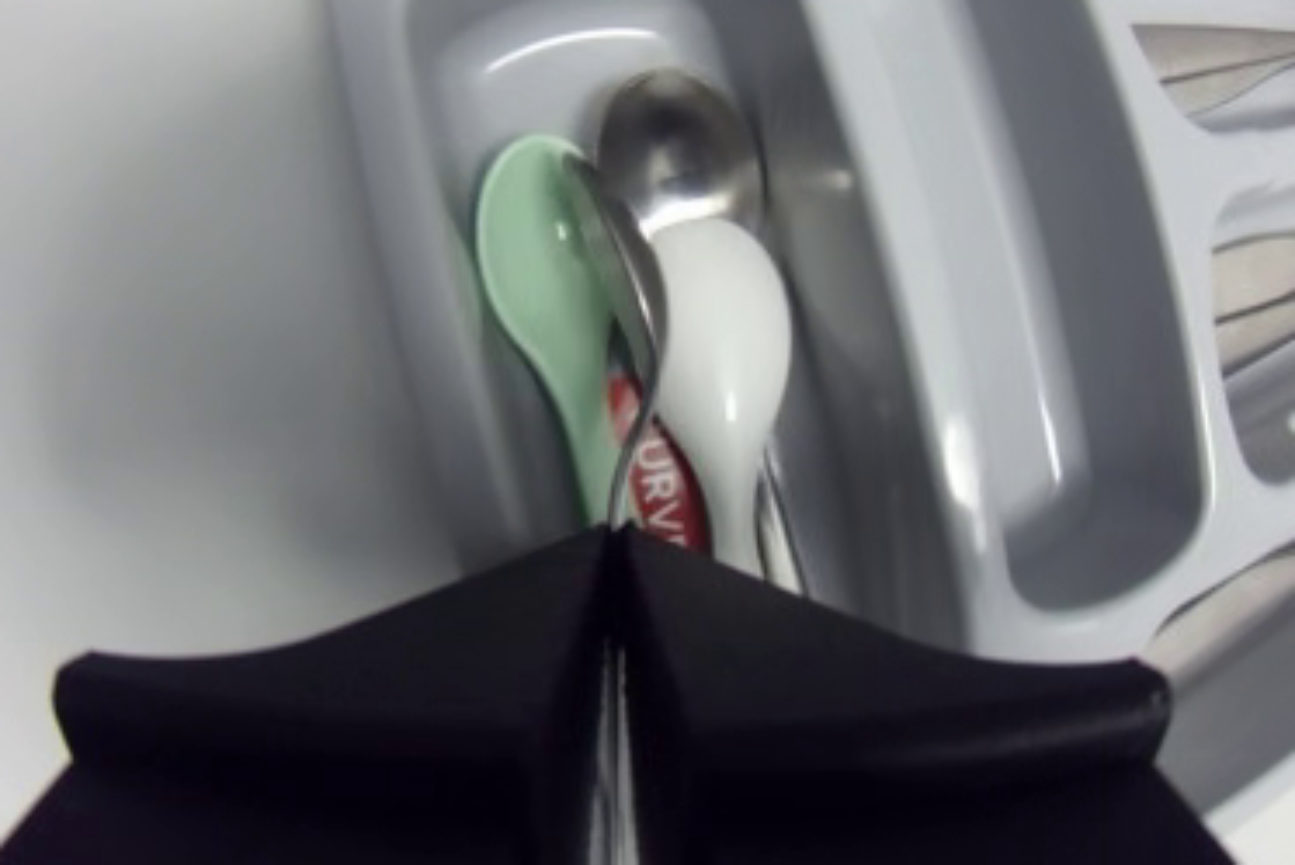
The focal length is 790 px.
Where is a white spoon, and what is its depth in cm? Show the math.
Pixel: (720, 380)
Edges: (657, 400), (782, 395)
Size in pixels = √((782 − 657)² + (400 − 395)²) = 125 px
Physical size ≈ 2.0 cm
Depth = focal length × physical size ÷ size in pixels = 790 × 2.0 ÷ 125 = 12.6 cm
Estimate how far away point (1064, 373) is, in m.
0.134
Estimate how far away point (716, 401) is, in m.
0.123
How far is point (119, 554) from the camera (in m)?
0.126
